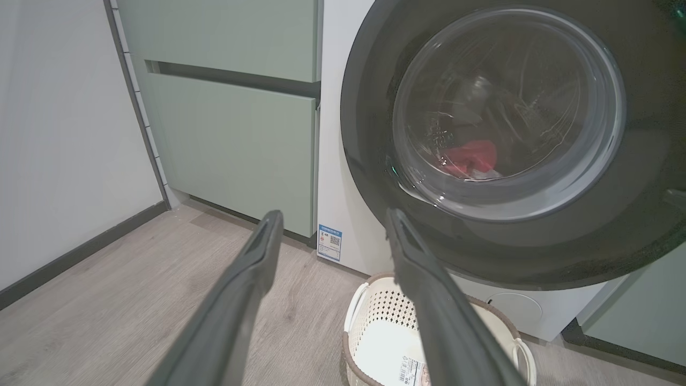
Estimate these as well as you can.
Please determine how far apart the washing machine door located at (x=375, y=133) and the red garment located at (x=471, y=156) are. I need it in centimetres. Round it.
That's roughly 18 centimetres.
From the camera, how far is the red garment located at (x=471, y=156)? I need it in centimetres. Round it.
Approximately 49 centimetres.
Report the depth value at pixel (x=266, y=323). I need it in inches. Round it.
25 inches.
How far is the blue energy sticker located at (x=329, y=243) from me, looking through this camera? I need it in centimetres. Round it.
It's roughly 73 centimetres from the lens.
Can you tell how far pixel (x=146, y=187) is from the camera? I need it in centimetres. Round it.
Pixel (x=146, y=187) sits about 90 centimetres away.
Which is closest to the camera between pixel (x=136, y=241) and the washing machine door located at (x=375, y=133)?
The washing machine door located at (x=375, y=133) is closer to the camera.
